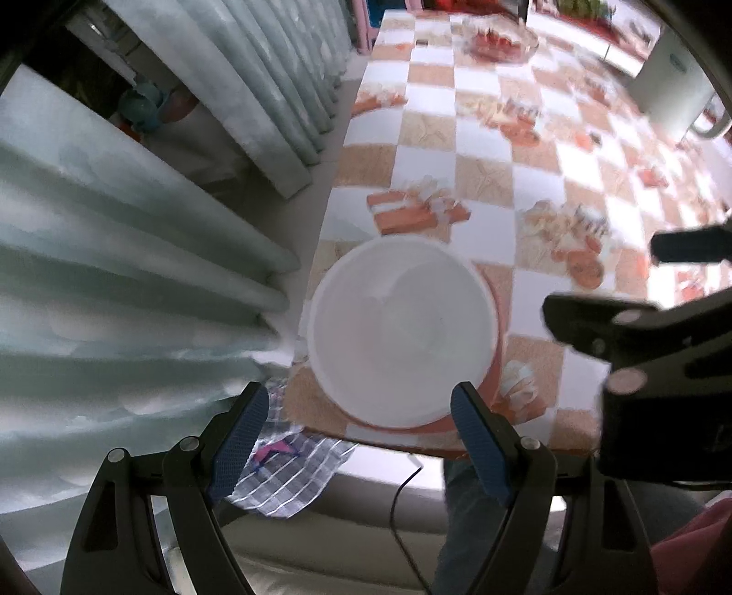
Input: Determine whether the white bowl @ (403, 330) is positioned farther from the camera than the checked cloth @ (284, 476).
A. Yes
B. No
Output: B
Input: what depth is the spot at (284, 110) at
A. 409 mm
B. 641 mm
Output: B
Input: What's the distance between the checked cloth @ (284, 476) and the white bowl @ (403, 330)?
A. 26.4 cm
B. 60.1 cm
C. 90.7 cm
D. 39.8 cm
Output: B
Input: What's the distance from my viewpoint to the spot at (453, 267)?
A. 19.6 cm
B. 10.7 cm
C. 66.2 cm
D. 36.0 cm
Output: A
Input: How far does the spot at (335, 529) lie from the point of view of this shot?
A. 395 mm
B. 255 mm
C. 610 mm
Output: C
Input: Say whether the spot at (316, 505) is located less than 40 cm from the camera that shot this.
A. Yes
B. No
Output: B
